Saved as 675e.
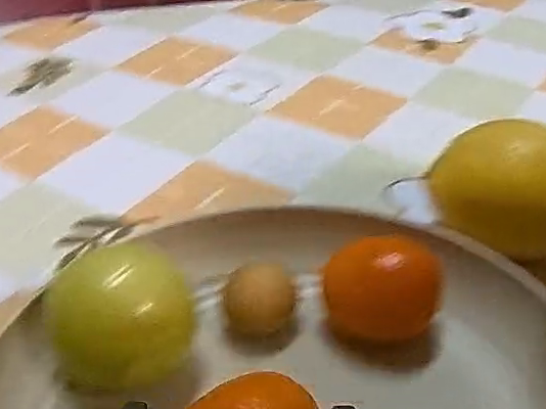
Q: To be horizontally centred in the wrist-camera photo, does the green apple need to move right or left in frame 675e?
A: right
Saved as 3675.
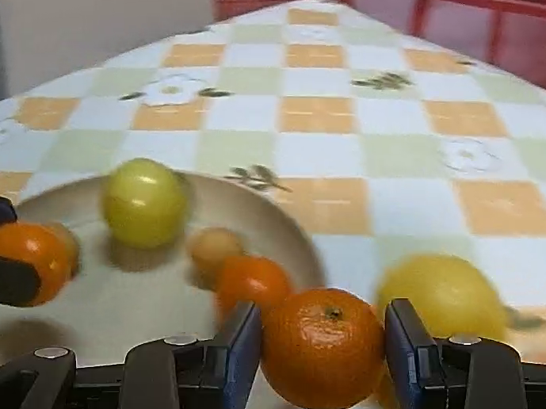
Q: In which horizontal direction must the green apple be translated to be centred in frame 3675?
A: right
